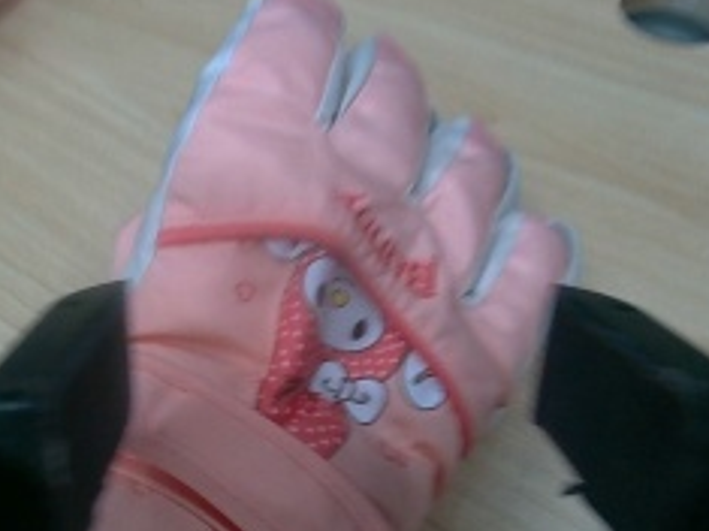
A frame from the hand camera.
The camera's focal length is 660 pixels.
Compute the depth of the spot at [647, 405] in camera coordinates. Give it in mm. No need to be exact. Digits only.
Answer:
75
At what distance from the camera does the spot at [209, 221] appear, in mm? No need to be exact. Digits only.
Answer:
132
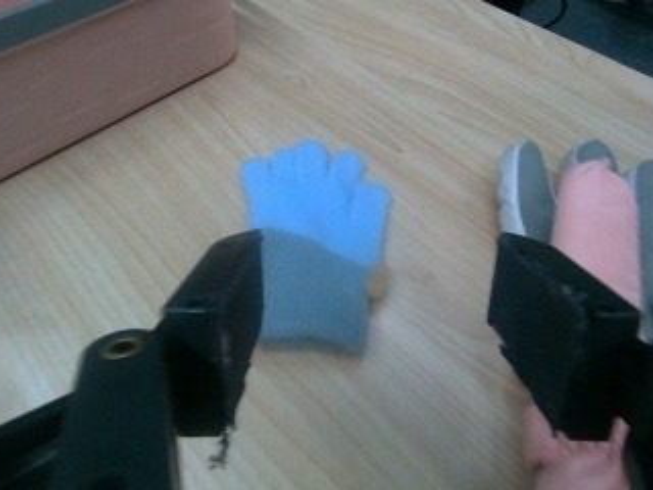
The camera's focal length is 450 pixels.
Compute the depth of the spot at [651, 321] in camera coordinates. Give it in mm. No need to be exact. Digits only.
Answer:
175
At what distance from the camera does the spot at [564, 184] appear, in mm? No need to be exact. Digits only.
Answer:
194
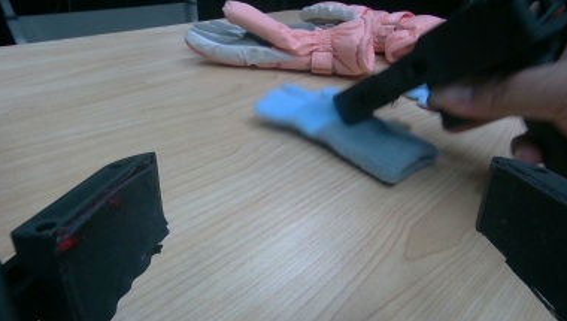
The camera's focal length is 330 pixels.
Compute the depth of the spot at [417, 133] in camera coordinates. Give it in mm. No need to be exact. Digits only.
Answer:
260
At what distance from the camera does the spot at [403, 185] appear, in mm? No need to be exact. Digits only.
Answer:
205
